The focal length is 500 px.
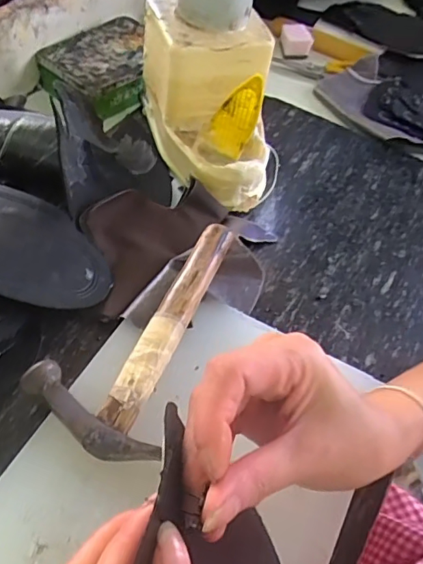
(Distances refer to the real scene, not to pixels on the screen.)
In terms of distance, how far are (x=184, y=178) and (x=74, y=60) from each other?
21.8 centimetres

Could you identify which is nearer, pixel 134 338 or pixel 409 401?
pixel 409 401

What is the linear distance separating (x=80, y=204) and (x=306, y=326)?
223mm

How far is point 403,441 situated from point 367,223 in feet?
0.98

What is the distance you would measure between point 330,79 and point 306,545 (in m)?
0.58

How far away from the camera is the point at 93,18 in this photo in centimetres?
63.2

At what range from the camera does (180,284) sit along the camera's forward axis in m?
0.38

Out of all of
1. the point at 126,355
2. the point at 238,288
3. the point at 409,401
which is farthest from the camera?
the point at 238,288

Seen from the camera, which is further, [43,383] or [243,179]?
[243,179]

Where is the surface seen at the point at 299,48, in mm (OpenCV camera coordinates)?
(120, -324, 724)

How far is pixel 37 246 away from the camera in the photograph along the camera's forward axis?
394 mm

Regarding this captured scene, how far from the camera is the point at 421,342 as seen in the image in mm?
435

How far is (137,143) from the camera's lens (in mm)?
537

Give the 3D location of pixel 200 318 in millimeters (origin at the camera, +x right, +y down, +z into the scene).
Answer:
(-10, 29, 393)

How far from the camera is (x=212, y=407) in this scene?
0.648 feet

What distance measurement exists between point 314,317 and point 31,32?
446 millimetres

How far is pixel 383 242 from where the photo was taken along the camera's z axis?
1.652 ft

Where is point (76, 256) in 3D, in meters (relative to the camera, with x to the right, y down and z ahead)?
(-0.113, -0.021, 0.408)

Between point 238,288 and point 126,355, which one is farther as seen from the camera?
point 238,288

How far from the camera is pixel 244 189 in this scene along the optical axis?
0.48 m

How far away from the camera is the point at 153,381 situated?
338 millimetres

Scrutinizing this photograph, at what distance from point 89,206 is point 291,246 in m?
0.19

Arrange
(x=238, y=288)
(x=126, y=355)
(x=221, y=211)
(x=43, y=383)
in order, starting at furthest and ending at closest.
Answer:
(x=221, y=211), (x=238, y=288), (x=126, y=355), (x=43, y=383)
